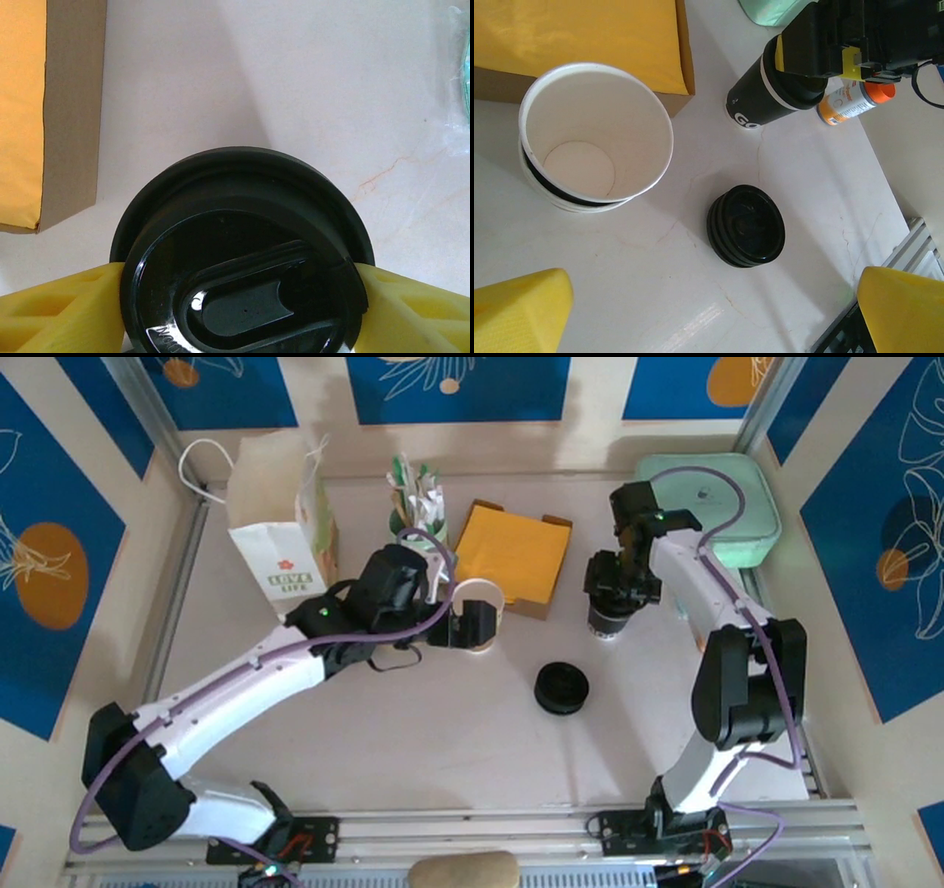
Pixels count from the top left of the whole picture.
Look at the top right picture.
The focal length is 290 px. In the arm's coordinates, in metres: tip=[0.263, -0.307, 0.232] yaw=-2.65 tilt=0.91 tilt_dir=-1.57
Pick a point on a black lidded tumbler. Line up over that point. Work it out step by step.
Black lidded tumbler: at (766, 99)
Spot straight below the gripper: (594, 276)
Gap right in the picture ≈ 0.145 m
Gap up in the picture ≈ 0.186 m
Picture right, in the arm's axes = (cos(yaw), sin(yaw)) = (cos(-2.65), sin(-2.65)) = (-0.882, -0.472)
Picture up, in the arm's axes = (-sin(yaw), cos(yaw)) = (0.472, -0.882)
Move = gap right × picture right + gap up × picture up = 0.145 × (-0.882, -0.472) + 0.186 × (0.472, -0.882) = (-0.040, -0.232) m
Target = tip + move = (0.263, -0.307) + (-0.040, -0.232) = (0.223, -0.539) m
Length of the move = √((-0.040)² + (-0.232)²) = 0.235 m
Already lined up (within 0.02 m)? 0.235 ≥ 0.02, so no
